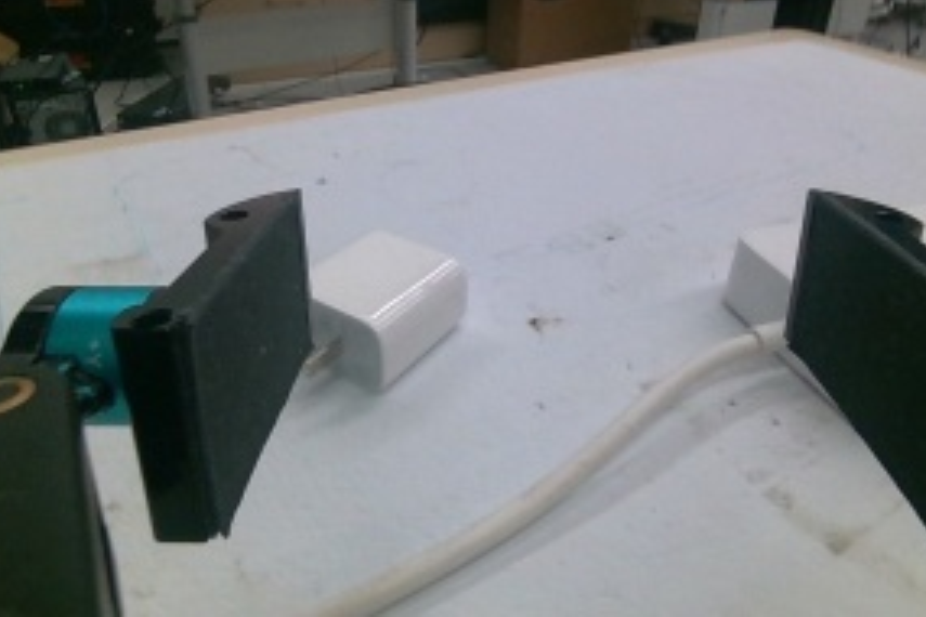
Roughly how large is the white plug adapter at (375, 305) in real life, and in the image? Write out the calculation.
Real span: about 5.0 cm
Opposite edges: (331, 350), (430, 251)
Span in the image = sqrt((430 - 331)^2 + (350 - 251)^2) = 140 px
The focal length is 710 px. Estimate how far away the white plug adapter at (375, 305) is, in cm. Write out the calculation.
Depth = focal length * real span / span in the image = 710 * 5.0 / 140 = 25.4 cm
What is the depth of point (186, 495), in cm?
7.3
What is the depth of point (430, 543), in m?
0.18
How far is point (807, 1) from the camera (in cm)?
142.7
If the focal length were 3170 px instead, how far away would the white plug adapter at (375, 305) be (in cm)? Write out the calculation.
Depth = focal length * real span / span in the image = 3170 * 5.0 / 140 = 113.2 cm
